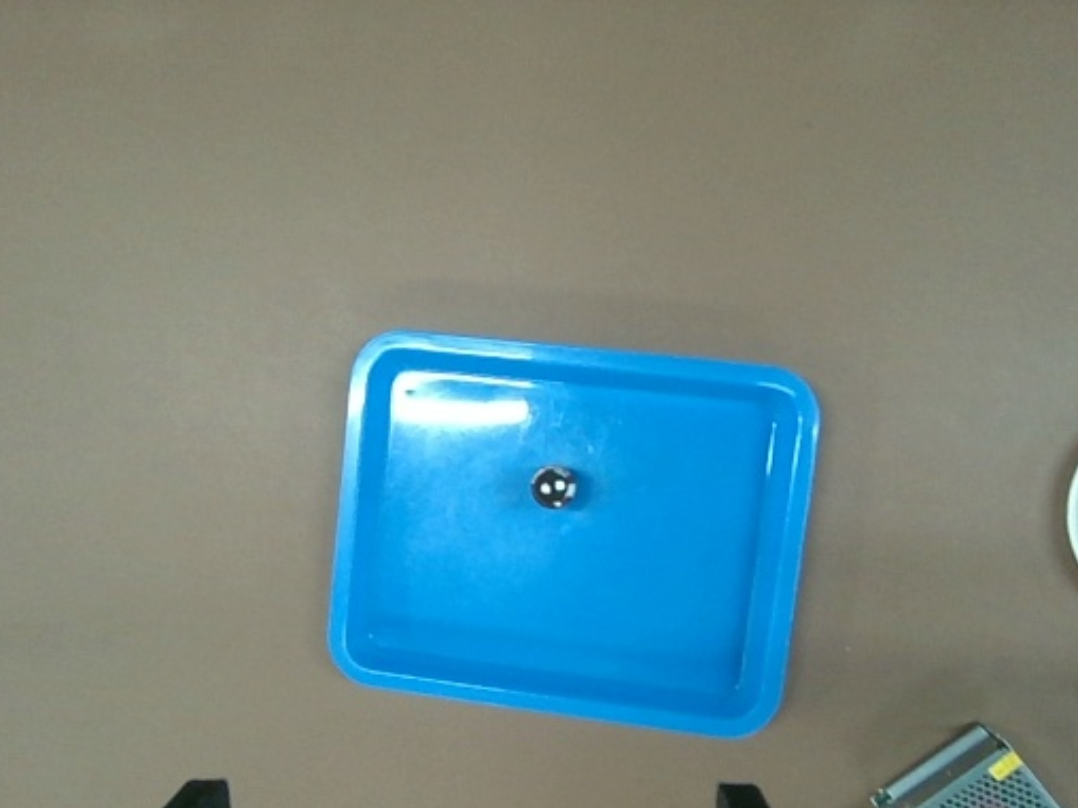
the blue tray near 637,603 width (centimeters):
34
